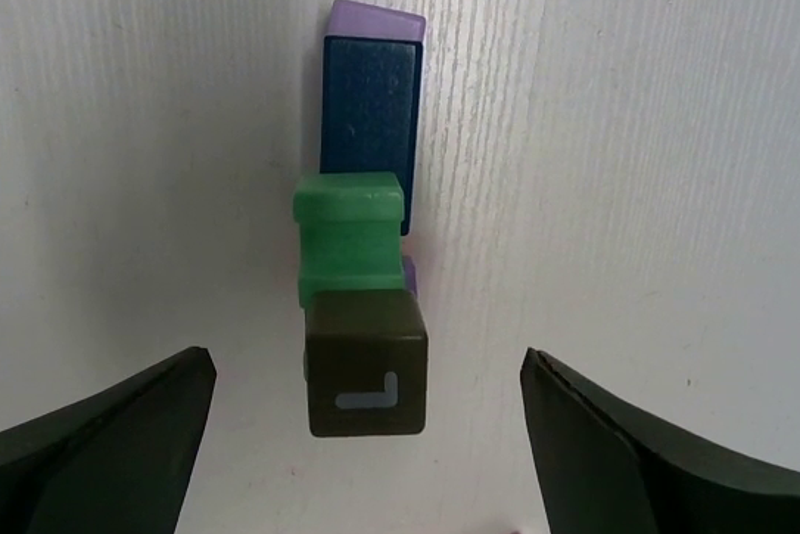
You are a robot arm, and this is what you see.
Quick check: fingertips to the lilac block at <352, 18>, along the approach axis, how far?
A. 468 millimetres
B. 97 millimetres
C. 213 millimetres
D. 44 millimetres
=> B
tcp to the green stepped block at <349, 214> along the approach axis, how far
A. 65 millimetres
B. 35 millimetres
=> B
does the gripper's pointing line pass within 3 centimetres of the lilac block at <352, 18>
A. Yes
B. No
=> B
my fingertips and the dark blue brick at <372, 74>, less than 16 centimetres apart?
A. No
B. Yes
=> B
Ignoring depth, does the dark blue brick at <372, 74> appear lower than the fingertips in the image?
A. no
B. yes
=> A
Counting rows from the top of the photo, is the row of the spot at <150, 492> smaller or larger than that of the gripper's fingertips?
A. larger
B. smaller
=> A
